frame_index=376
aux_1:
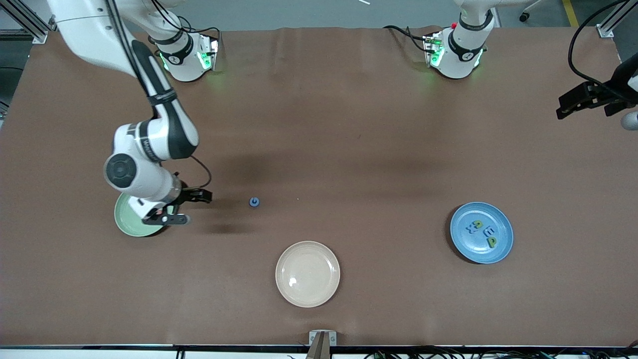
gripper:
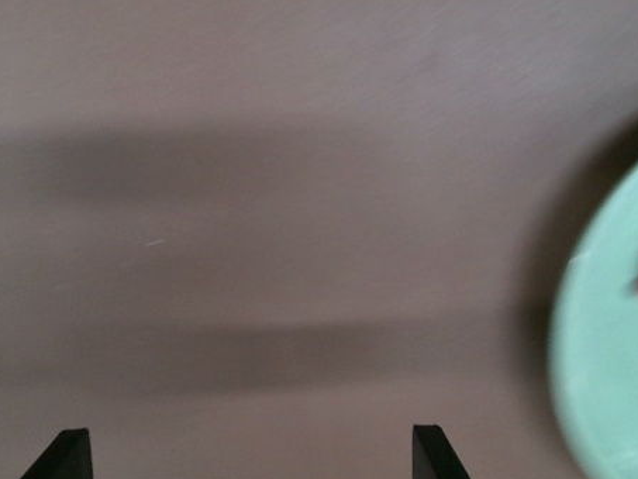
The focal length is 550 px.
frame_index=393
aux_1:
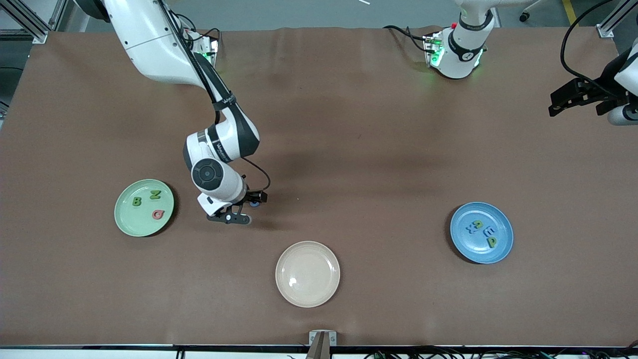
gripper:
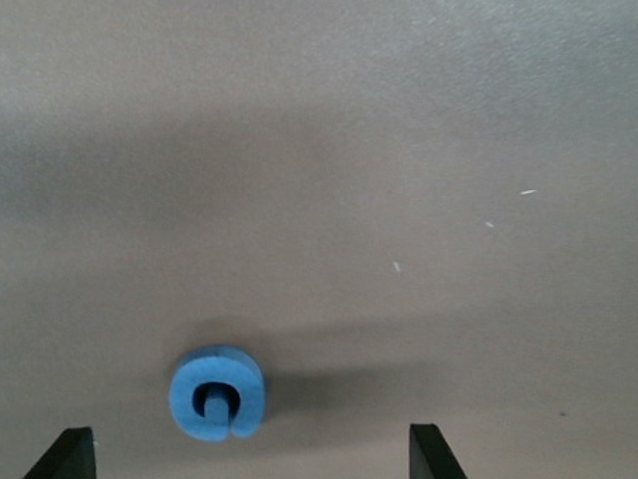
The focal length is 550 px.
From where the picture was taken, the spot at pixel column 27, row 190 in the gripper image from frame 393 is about 0.16 meters away.
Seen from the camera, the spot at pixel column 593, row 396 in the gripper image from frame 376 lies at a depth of 0.24 meters.
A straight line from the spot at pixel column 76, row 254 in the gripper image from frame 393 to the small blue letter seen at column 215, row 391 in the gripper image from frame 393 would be 0.06 meters long.
